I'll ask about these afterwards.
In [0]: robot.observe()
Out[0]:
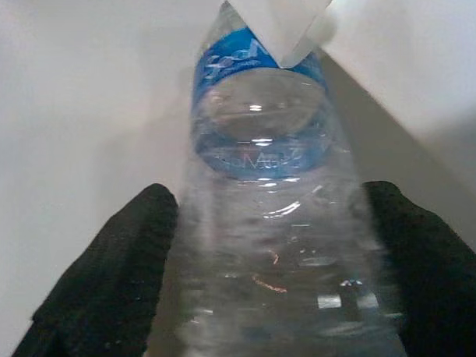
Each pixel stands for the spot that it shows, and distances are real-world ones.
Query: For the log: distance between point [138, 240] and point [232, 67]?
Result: 2.3 inches
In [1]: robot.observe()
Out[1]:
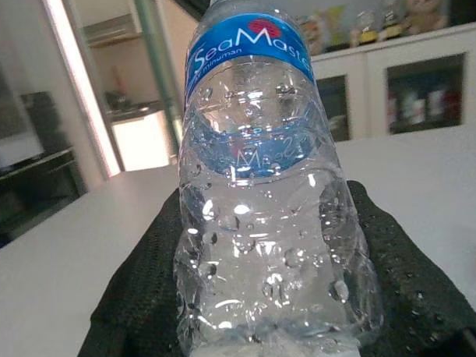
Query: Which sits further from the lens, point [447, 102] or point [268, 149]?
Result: point [447, 102]
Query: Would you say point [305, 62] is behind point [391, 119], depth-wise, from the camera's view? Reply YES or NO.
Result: NO
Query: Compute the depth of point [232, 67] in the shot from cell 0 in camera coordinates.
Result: 3.8 inches
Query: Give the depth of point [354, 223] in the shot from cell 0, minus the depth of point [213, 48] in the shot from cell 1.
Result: -1.1 inches
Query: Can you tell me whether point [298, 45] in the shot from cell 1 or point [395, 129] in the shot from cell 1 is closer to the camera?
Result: point [298, 45] in the shot from cell 1
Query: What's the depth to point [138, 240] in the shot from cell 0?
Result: 2.7 inches
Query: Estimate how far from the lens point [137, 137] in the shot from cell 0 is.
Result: 5.2 inches
